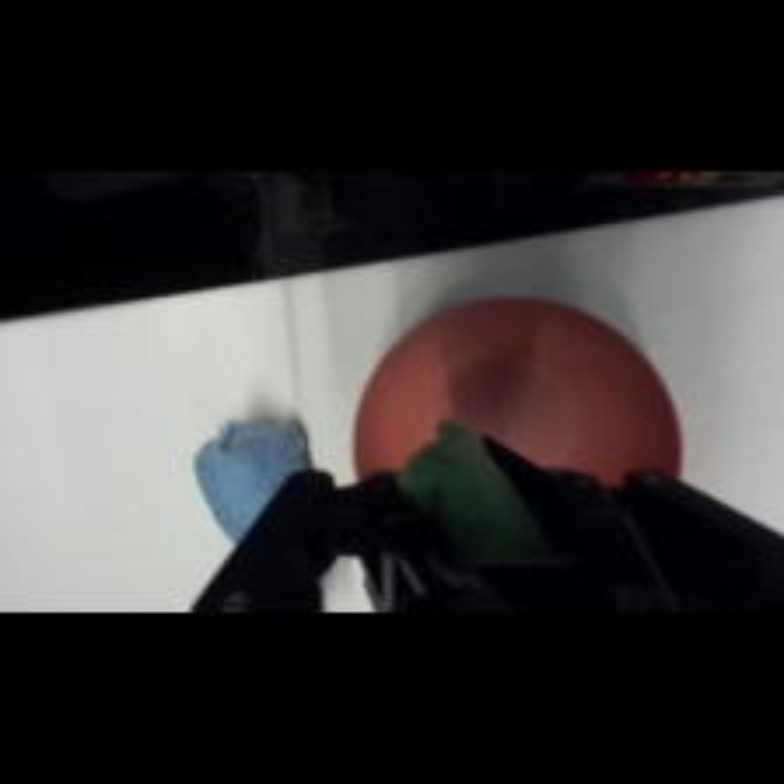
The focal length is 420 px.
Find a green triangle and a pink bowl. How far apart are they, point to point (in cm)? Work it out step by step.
Green triangle: at (467, 495), depth ≈ 12.3 cm
Pink bowl: at (526, 386), depth ≈ 27.6 cm
Difference across the image ≈ 7.4 cm
Depth difference = 27.6 − 12.3 = 15.3 cm
Total distance = √(difference across the image² + depth difference²) = √(7.4² + 15.3²) = 17.0 cm
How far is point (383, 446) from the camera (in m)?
0.277
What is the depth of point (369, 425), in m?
0.264
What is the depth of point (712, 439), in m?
0.264
